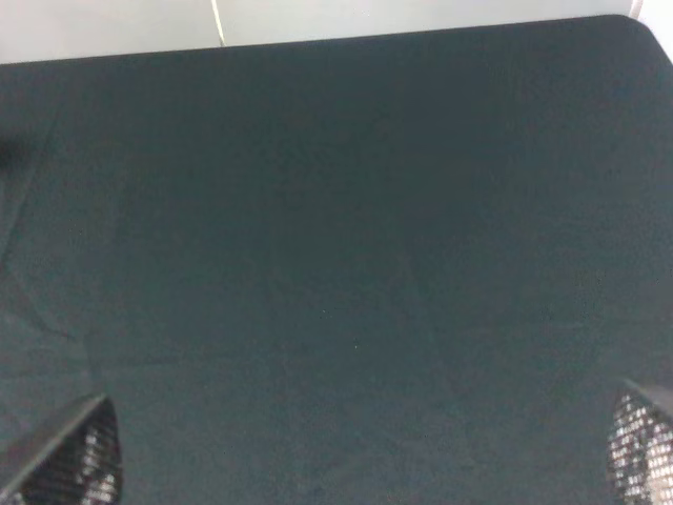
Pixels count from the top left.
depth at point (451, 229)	0.486 m
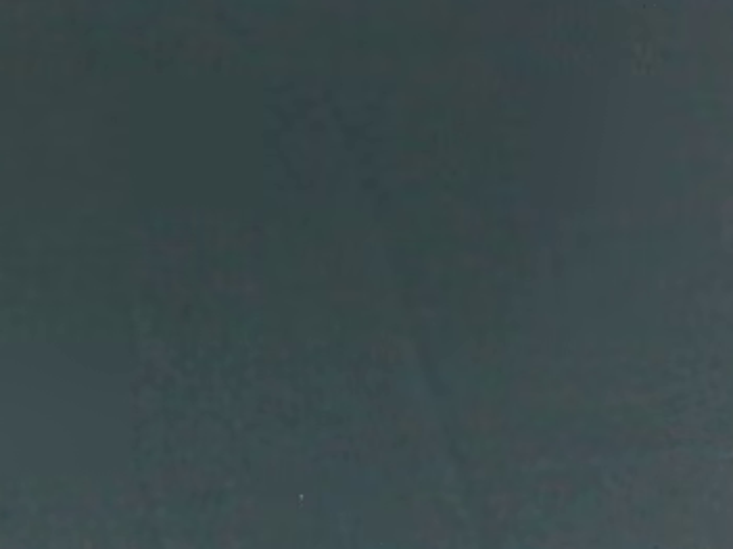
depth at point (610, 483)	0.426 m
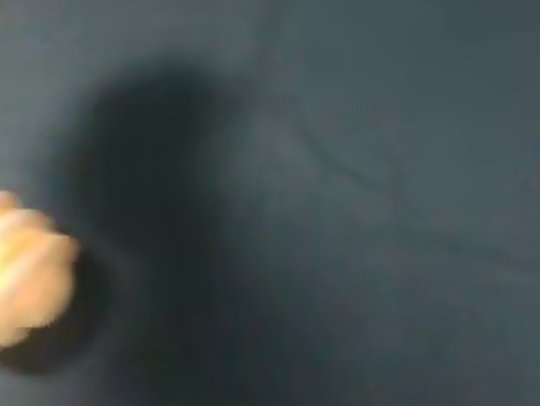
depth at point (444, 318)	0.376 m
